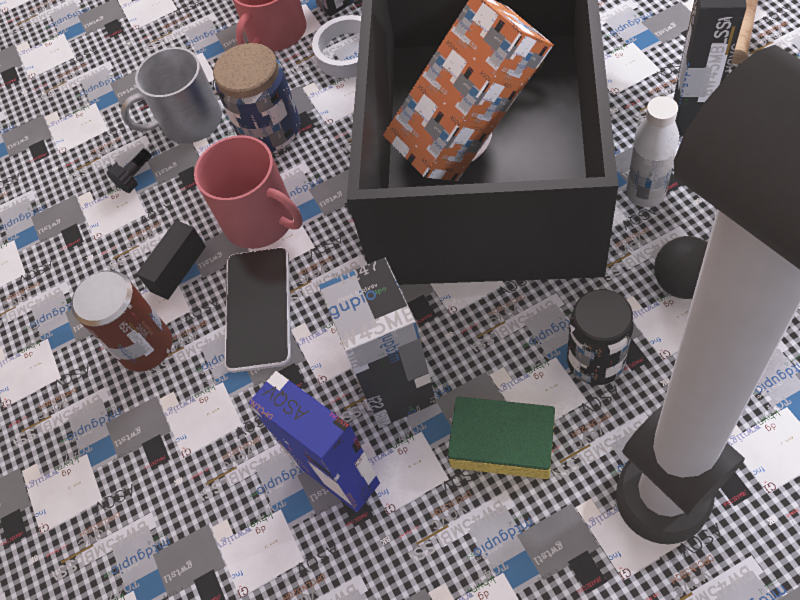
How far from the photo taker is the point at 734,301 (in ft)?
1.350

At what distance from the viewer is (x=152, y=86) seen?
43.83 inches

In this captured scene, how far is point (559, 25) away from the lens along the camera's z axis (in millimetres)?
1111

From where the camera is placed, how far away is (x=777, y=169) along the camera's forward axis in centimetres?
32.1

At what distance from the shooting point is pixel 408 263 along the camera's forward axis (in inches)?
36.89

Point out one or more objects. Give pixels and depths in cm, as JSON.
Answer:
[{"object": "block", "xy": [171, 259], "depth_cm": 98.8}]

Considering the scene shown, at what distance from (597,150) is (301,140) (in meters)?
0.407

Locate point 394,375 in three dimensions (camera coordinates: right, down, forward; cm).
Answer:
(-0.5, 7.2, 80.8)

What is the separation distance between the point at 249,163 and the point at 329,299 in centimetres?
33.6

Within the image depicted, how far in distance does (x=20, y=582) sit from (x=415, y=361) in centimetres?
46.8

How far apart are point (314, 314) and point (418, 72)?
0.374 meters

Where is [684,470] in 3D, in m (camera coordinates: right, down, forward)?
(0.220, 0.132, 0.660)

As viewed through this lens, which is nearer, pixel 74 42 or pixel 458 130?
pixel 458 130

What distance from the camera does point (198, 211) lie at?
1070 millimetres

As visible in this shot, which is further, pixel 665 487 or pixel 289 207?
pixel 289 207

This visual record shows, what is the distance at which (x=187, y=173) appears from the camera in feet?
3.618

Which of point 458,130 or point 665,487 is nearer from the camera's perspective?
point 665,487

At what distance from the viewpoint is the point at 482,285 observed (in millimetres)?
964
